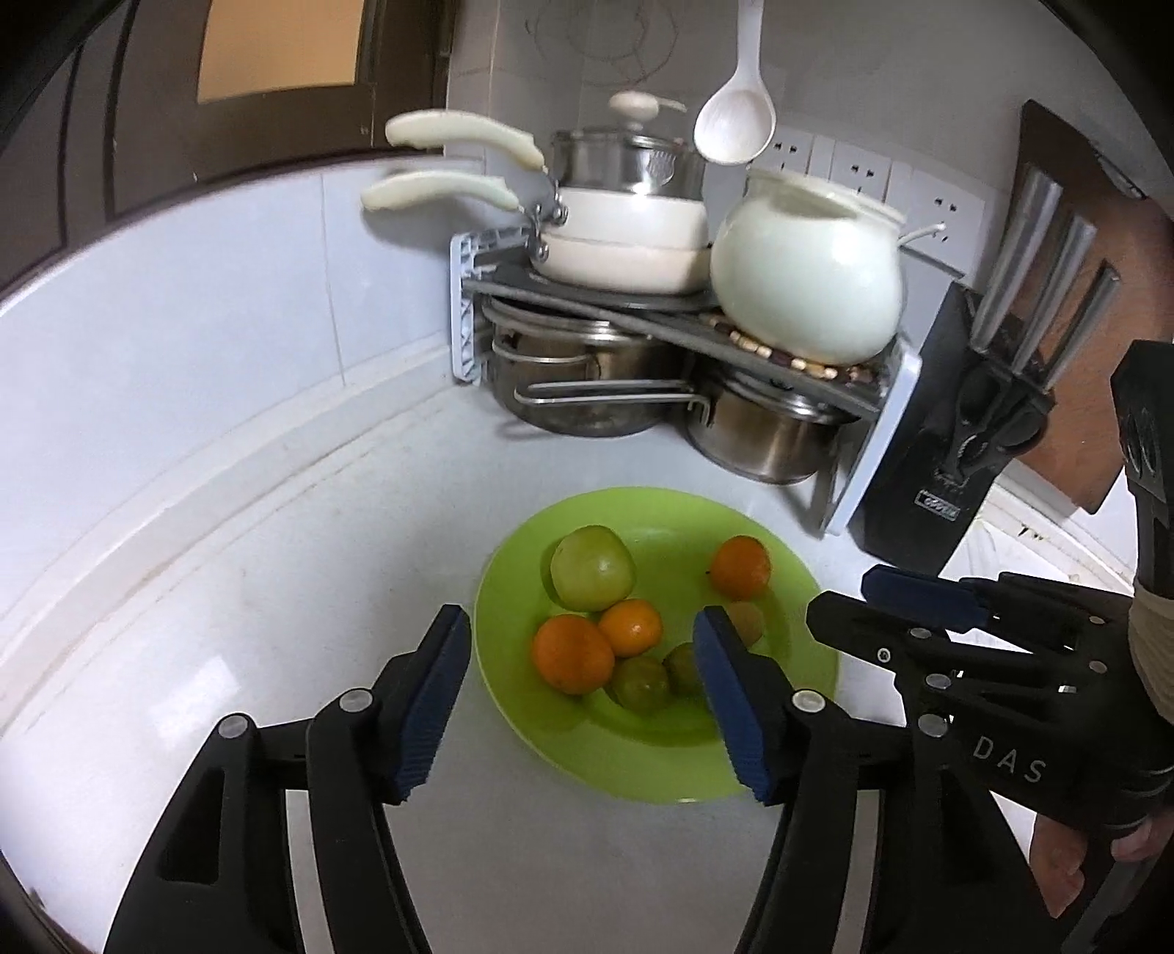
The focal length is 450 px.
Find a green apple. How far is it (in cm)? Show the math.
Position in the image: (592, 567)
Opposite edges: (550, 592), (627, 548)
Apparent size = √((627 − 550)² + (592 − 548)²) = 89 px
True size ≈ 5.0 cm
Distance = focal length × true size / apparent size = 450 × 5.0 / 89 = 25.3 cm
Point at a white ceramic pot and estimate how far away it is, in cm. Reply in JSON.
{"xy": [806, 272], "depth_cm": 23.5}
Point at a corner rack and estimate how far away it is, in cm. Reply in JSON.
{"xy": [660, 307], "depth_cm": 32.5}
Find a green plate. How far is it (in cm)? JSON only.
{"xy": [700, 770], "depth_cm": 18.5}
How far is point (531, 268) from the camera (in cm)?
38.3
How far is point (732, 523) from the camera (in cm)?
31.7
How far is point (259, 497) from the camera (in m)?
0.31
